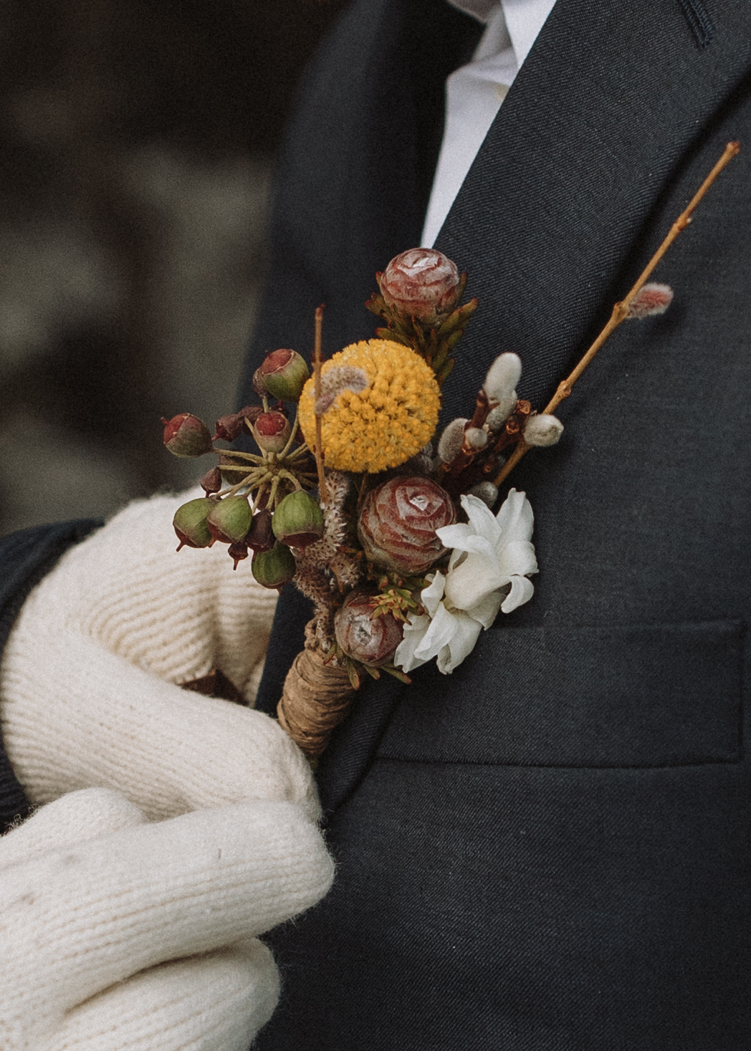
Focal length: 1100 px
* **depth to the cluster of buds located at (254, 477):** 27.1 centimeters.
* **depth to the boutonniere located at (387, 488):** 27.4 centimeters.
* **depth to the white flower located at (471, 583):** 28.3 centimeters.
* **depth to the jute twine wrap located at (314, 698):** 32.6 centimeters.
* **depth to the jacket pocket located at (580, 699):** 31.0 centimeters.
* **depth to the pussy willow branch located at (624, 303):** 27.9 centimeters.
